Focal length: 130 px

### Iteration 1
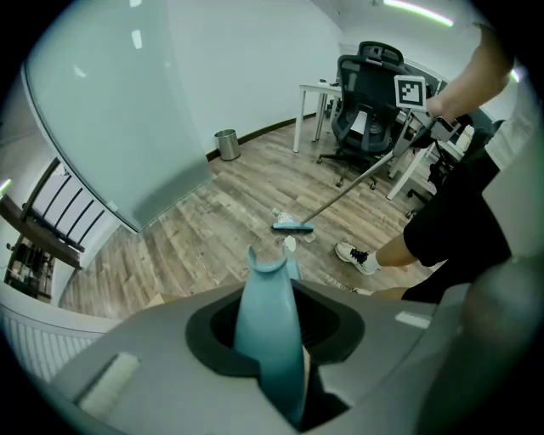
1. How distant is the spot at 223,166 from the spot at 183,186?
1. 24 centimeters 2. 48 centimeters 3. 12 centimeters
2
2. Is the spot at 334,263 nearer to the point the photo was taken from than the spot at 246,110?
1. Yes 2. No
1
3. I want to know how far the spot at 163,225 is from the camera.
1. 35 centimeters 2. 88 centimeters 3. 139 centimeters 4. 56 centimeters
2
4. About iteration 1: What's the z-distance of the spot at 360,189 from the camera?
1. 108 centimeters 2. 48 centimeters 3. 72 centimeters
1

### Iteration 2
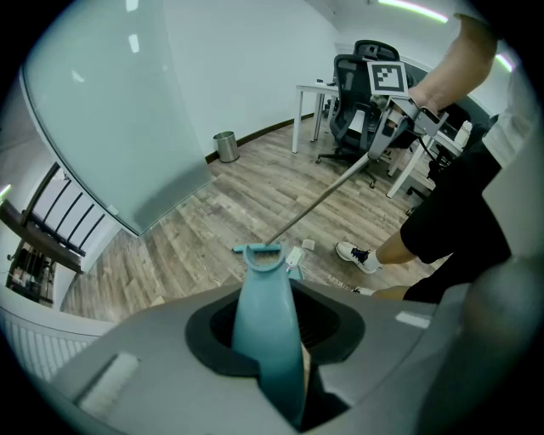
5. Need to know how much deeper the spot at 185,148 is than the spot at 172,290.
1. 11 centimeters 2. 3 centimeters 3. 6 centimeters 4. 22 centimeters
4
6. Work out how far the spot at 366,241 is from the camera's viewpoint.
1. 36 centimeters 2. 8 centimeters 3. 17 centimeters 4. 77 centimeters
4

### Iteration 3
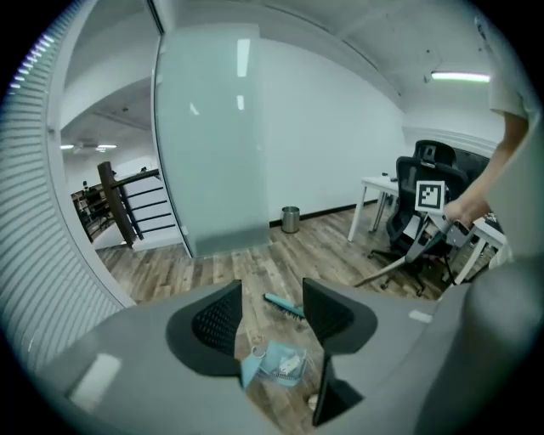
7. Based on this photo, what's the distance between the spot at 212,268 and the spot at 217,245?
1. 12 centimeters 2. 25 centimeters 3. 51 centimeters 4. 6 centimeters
2
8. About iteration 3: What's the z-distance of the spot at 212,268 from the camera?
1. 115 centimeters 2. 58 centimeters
1
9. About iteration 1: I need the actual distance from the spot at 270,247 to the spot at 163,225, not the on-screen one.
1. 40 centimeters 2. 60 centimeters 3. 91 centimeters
3
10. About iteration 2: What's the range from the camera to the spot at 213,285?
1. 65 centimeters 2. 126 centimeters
1
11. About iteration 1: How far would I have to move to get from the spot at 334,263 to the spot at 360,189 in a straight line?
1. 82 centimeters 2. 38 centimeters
1
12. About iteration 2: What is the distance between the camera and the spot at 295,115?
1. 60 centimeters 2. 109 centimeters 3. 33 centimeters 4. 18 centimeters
2
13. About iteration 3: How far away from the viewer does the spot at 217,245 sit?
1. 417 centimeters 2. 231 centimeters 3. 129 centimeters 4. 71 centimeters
3
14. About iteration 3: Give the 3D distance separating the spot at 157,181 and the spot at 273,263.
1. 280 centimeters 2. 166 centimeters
2
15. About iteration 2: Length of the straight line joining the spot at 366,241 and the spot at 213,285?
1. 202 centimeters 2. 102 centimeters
2
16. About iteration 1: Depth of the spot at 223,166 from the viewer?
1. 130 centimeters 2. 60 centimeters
1
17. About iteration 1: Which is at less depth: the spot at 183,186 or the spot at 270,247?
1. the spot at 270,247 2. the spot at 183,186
1
